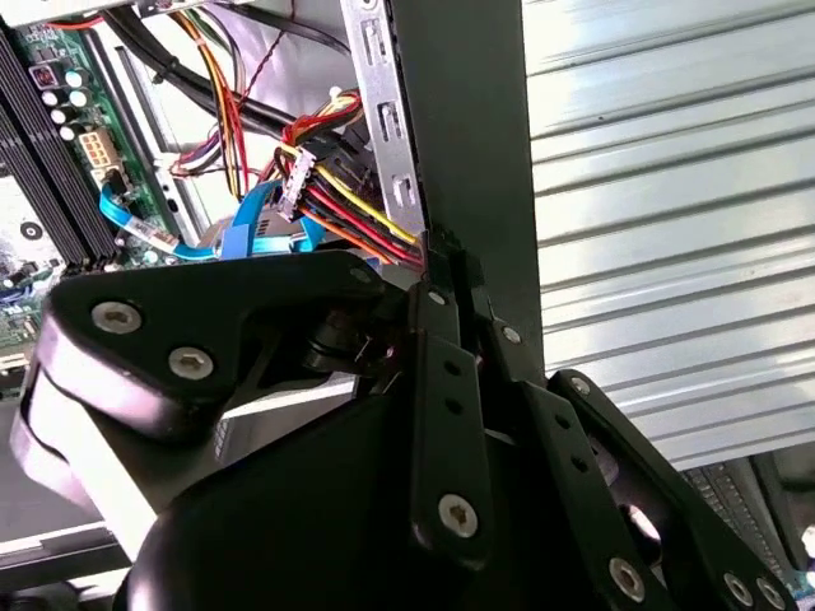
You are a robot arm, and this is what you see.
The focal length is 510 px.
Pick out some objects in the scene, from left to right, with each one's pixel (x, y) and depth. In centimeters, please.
1. green motherboard: [73, 88]; 27.3 cm
2. blue flat cable: [124, 219]; 26.6 cm
3. black cable: [256, 116]; 25.1 cm
4. black cable: [282, 23]; 27.8 cm
5. white plastic connector: [304, 162]; 14.6 cm
6. blue flat cable: [315, 232]; 23.6 cm
7. perforated metal bracket: [369, 35]; 14.2 cm
8. corrugated metal panel: [674, 140]; 34.3 cm

